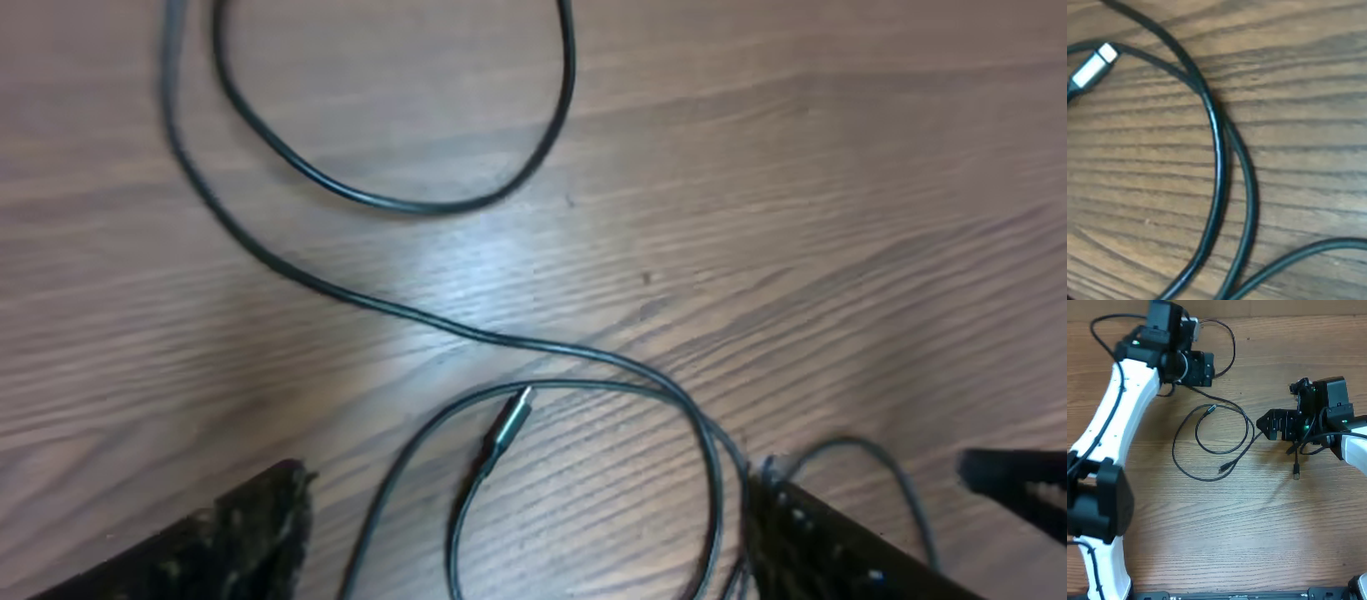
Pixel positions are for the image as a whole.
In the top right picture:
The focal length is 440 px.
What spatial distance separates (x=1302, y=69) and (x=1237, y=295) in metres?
0.09

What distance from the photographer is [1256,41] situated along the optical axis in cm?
18.8

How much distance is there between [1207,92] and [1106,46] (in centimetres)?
7.4

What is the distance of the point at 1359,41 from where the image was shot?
6.35 inches

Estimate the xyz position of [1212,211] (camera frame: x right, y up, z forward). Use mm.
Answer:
(-1, -26, 183)

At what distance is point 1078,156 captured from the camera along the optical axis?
0.24m

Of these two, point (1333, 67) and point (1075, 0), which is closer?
point (1333, 67)

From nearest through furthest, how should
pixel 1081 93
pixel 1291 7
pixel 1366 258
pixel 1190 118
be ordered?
pixel 1366 258 < pixel 1291 7 < pixel 1190 118 < pixel 1081 93

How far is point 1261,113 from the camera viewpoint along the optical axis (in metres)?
0.18

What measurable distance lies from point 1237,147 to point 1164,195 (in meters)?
0.04

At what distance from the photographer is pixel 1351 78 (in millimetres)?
161

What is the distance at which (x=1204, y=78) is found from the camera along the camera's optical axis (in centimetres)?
20.0

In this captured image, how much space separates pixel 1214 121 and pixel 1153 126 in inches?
1.52

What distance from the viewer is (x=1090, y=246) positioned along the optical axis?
22.8cm

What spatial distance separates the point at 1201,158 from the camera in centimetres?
19.5

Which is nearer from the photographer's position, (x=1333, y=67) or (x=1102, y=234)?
(x=1333, y=67)

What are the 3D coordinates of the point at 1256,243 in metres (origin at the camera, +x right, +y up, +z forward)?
(0.016, -0.038, 0.173)
